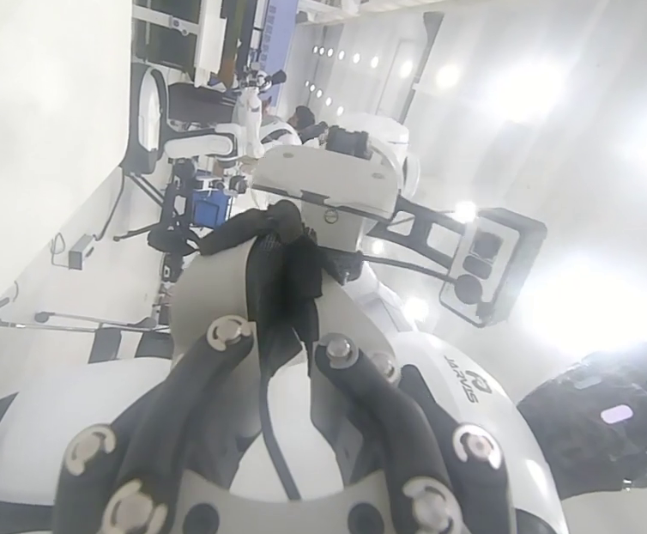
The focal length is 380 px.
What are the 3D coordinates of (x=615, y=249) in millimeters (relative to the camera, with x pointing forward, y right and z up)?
(2785, 1967, 132)

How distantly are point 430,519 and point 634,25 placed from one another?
4100 mm

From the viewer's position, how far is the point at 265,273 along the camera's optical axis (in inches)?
5.30

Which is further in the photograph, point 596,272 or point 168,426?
point 596,272

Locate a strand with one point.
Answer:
(279,457)

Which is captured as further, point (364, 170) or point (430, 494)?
point (364, 170)

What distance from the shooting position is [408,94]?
6026 mm

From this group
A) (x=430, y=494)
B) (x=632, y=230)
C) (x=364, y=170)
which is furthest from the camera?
(x=632, y=230)

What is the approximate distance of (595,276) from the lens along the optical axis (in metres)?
2.860

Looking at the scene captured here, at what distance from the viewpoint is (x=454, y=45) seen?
209.23 inches

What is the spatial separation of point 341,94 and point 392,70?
110.9 centimetres

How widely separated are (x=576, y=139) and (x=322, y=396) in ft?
12.534

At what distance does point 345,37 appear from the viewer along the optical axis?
6.834m

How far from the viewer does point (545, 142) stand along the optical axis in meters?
3.489

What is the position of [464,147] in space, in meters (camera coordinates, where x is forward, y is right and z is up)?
(4.834, 1.713, 1.497)

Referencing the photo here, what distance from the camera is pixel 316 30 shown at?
6.914 m

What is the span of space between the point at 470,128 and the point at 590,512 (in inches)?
152.20

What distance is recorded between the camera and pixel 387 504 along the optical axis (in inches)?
2.86
